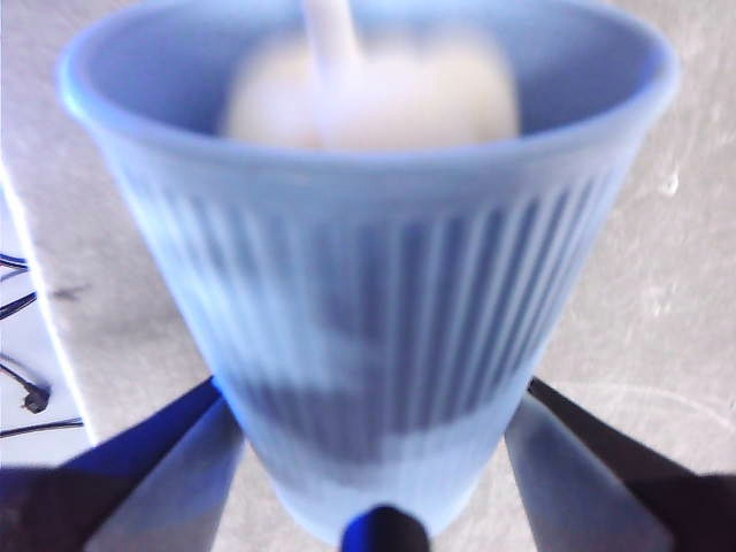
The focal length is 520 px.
Tell me how far it is between the spot at (431, 129) and the spot at (592, 290).
A. 21 centimeters
B. 10 centimeters
A
Please tell me the depth of the spot at (327, 508) as seen from the camera.
A. 8 centimeters
B. 5 centimeters
A
Camera-to-spot at (493, 48) range?
A. 11 centimeters
B. 15 centimeters
A
Judging by depth only, is the spot at (576, 76) nearer to the viewer than the spot at (592, 290)?
A. No
B. Yes
B
which one closer to camera, the spot at (431, 129) or the spot at (362, 426)?
A. the spot at (362, 426)
B. the spot at (431, 129)
A
Where along the depth axis is the spot at (595, 473), counting from the camera?
A. 4 centimeters
B. 7 centimeters
B
